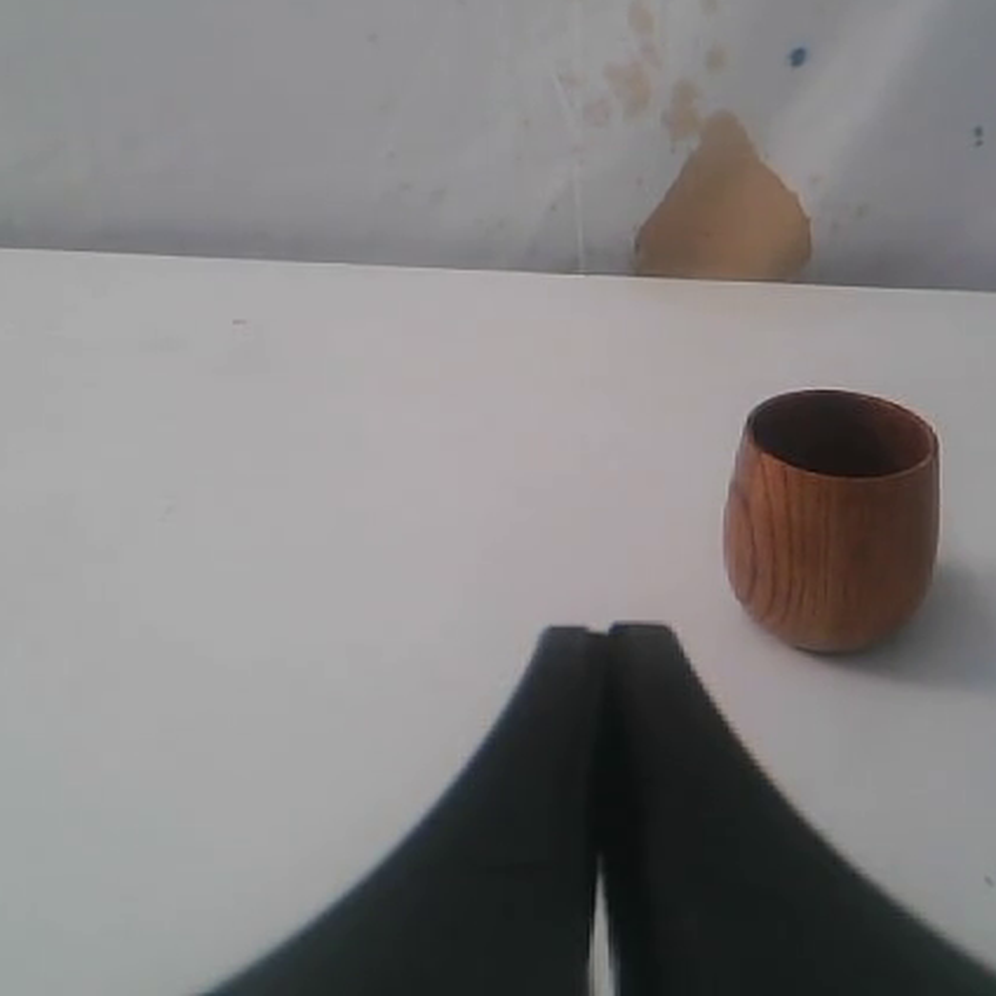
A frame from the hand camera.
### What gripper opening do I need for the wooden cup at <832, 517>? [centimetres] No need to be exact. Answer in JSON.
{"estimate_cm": 7}

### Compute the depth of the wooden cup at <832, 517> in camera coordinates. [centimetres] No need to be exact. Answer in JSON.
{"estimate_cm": 38}

